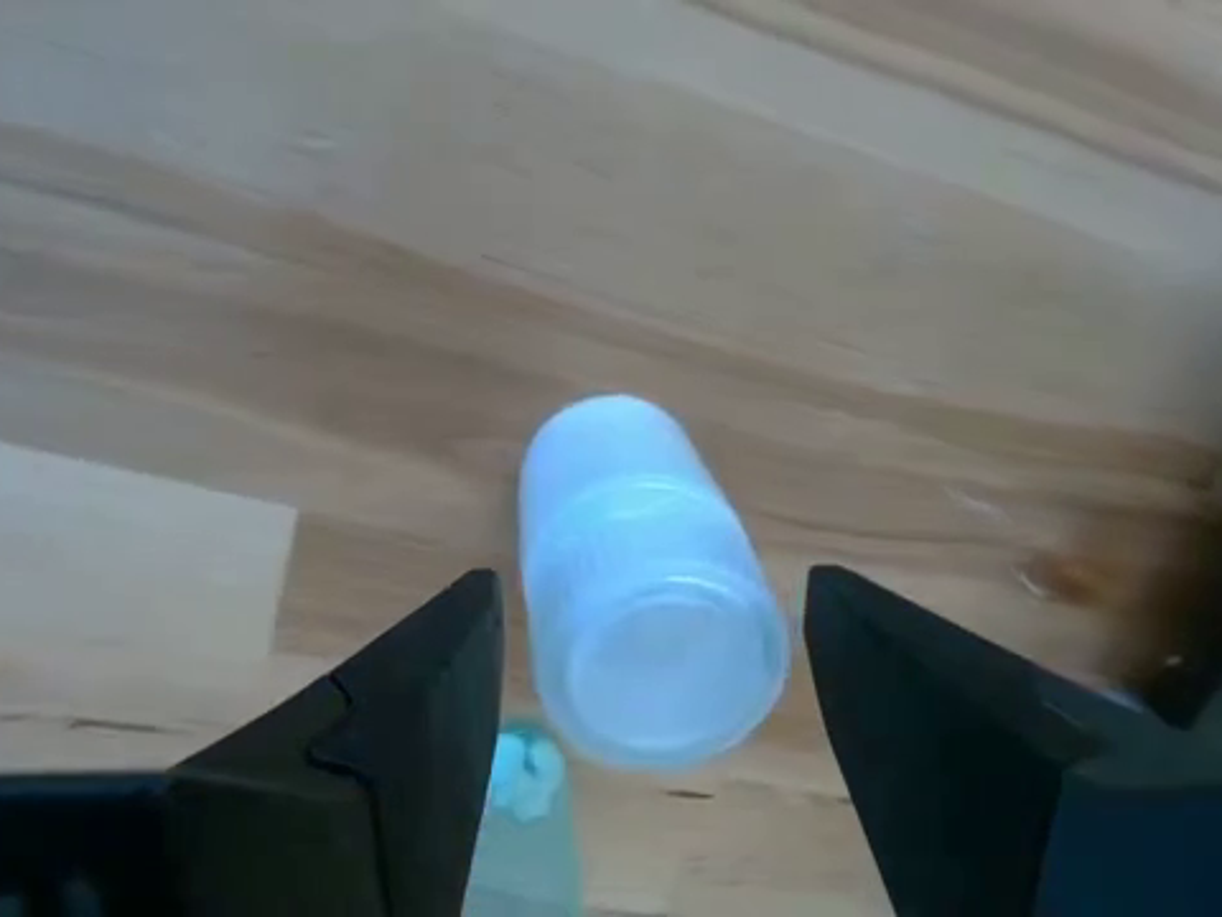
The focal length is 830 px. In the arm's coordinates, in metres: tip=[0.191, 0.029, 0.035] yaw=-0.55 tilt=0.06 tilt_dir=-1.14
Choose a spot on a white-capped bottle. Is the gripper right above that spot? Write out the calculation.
White-capped bottle: at (640, 584)
Spot straight below the gripper: (672, 600)
Gap right in the image ≈ -0.006 m
Gap up in the image ≈ 0.007 m
Image right, in the arm's axes = (cos(yaw), sin(yaw)) = (cos(-0.55), sin(-0.55)) = (0.853, -0.523)
Image up, in the arm's axes = (-sin(yaw), cos(yaw)) = (0.523, 0.853)
Move = gap right × image right + gap up × image up = -0.006 × (0.853, -0.523) + 0.007 × (0.523, 0.853) = (-0.001, 0.009) m
New position = tip + move = (0.191, 0.029) + (-0.001, 0.009) = (0.190, 0.038) m
Length of the move = √((-0.001)² + 0.009²) = 0.009 m
Lined up (within 0.02 m)? 0.009 < 0.02, so yes
